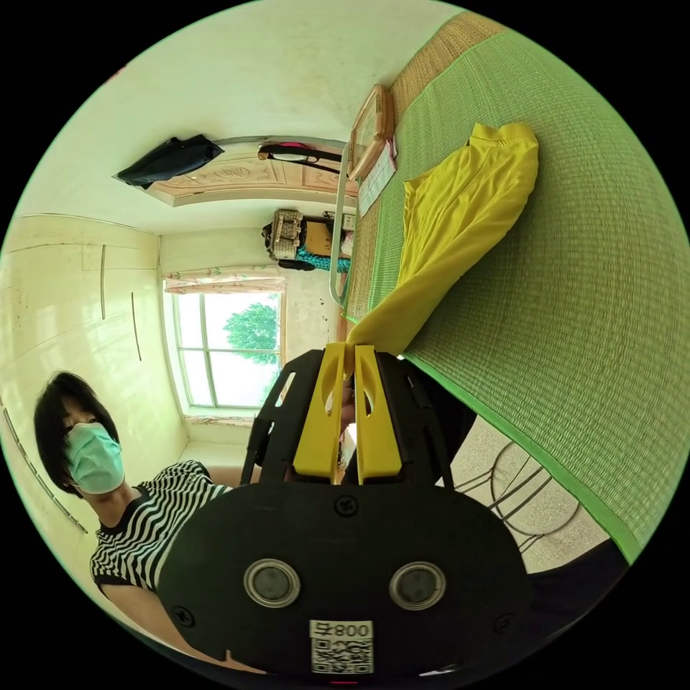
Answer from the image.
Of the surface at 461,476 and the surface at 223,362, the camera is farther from the surface at 223,362.
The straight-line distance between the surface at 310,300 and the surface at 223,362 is 2.33 metres.
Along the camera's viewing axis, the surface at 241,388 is 4.17 metres out.
